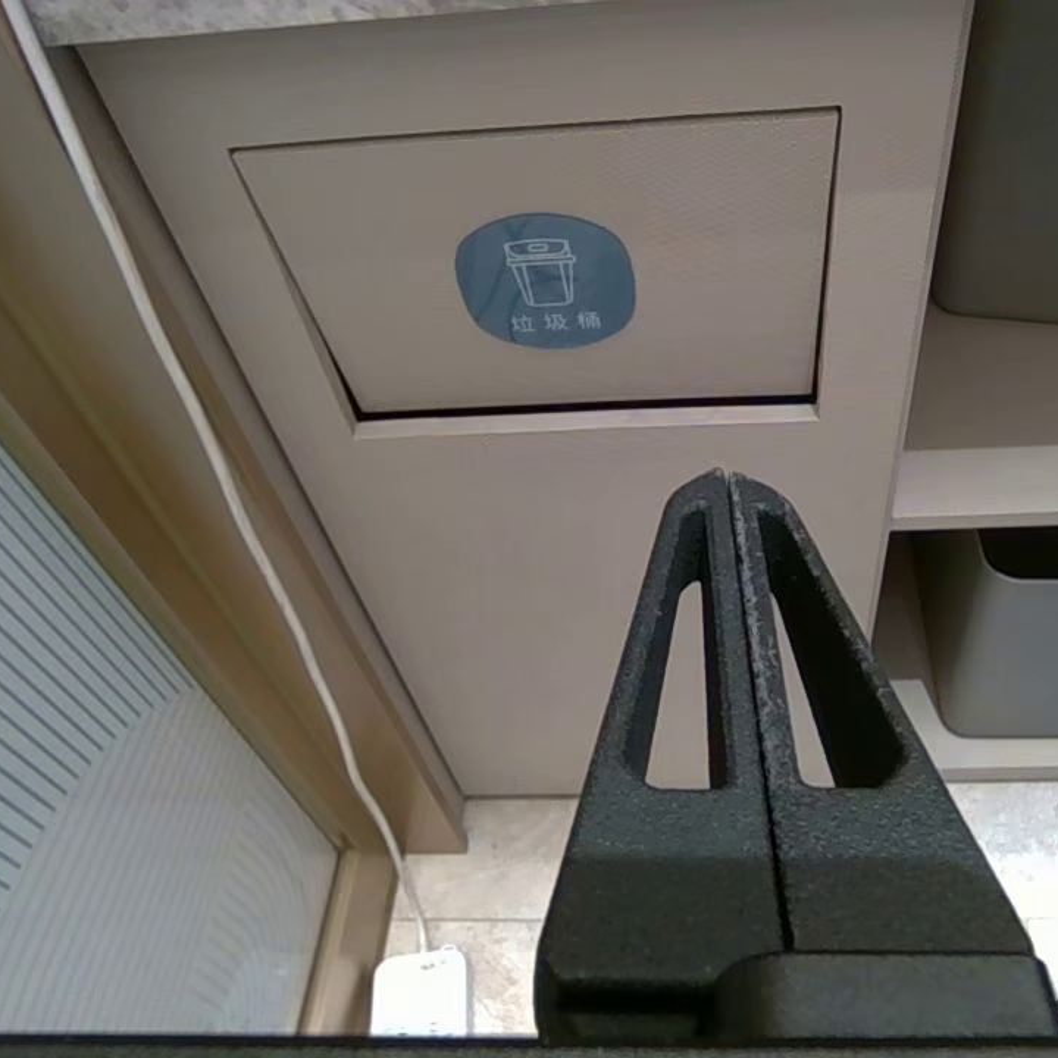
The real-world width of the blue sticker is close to 10.0cm.
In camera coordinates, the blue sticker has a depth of 53.2cm.
